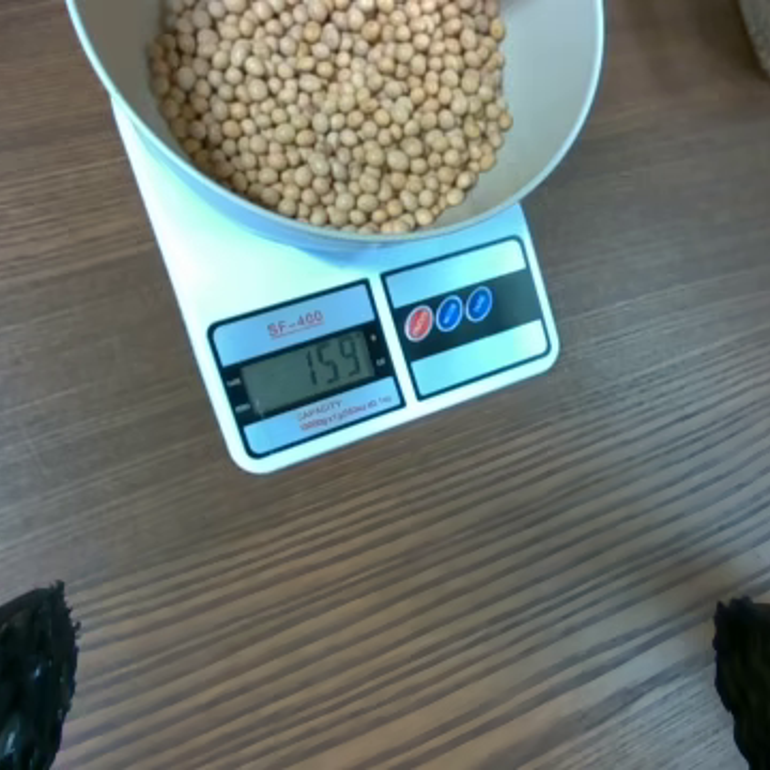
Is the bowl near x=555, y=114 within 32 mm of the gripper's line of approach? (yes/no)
No
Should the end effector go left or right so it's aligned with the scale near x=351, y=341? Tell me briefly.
From what I can see, left.
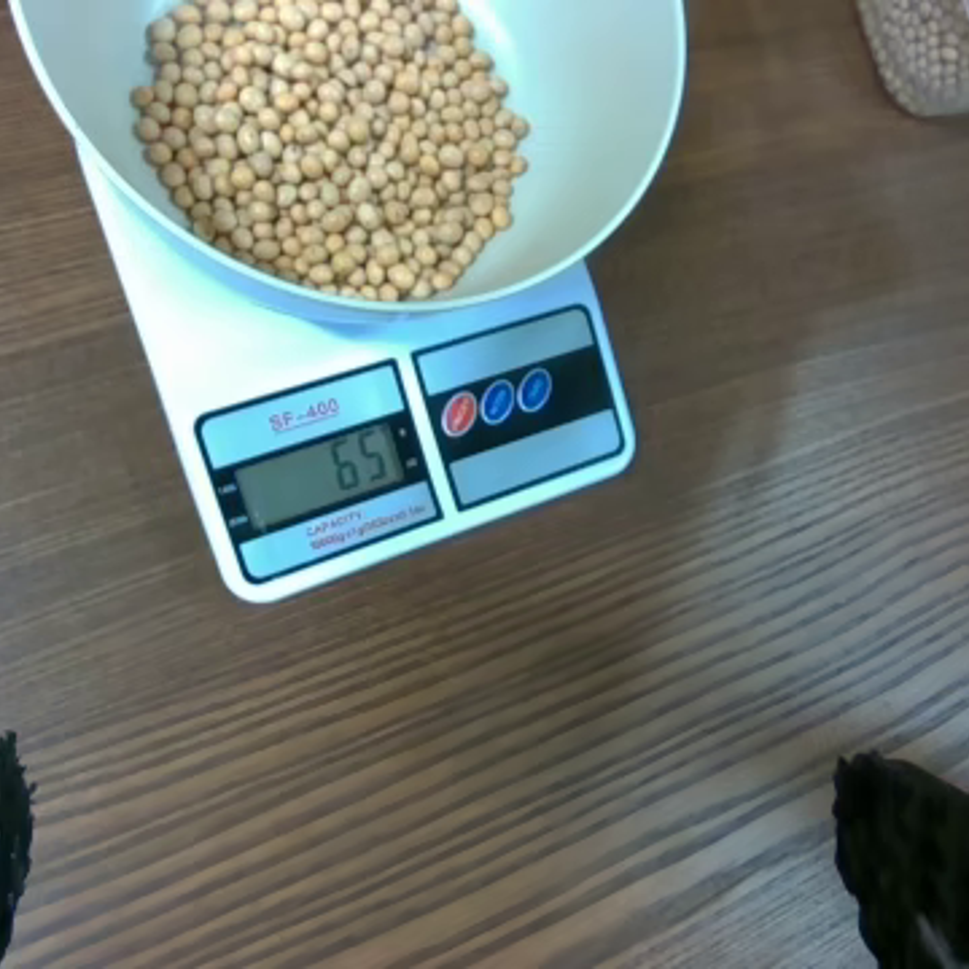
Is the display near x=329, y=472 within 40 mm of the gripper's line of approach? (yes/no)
No
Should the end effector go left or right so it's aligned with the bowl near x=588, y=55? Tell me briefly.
From what I can see, right.
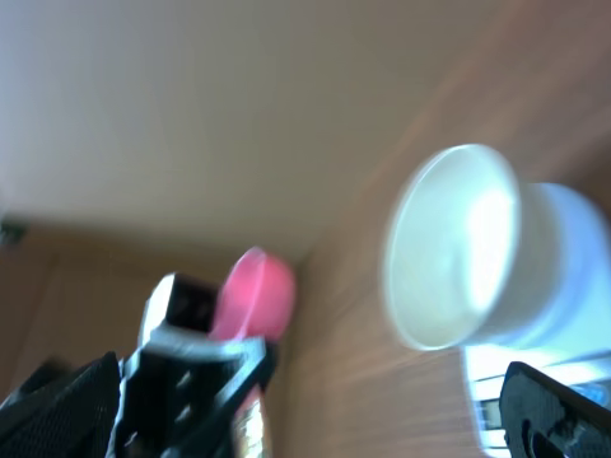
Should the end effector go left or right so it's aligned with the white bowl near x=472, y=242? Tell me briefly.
From what I can see, right.
